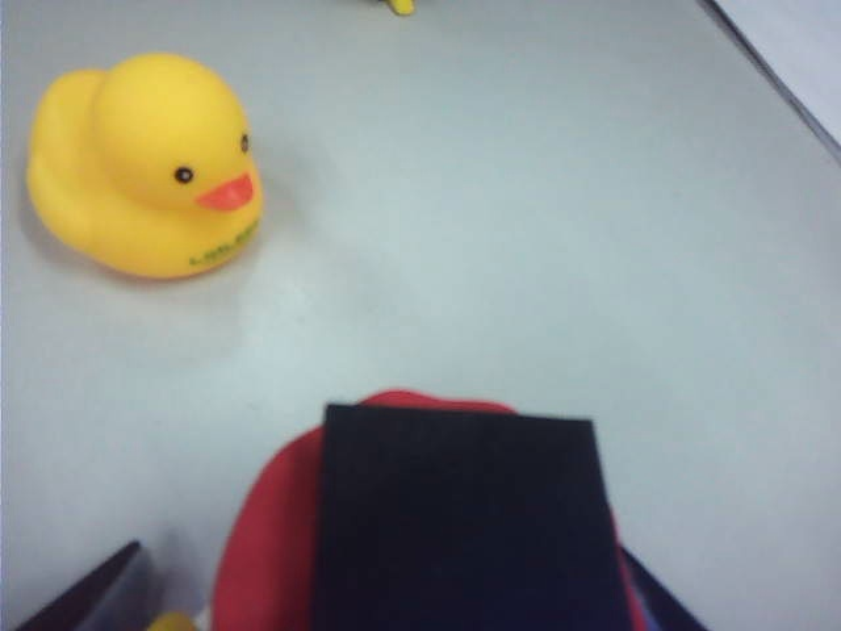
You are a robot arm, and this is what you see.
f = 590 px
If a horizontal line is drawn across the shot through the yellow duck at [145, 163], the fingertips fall below it.
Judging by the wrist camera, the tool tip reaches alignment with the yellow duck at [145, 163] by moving up.
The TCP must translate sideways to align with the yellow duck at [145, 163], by 41 millimeters to the left.
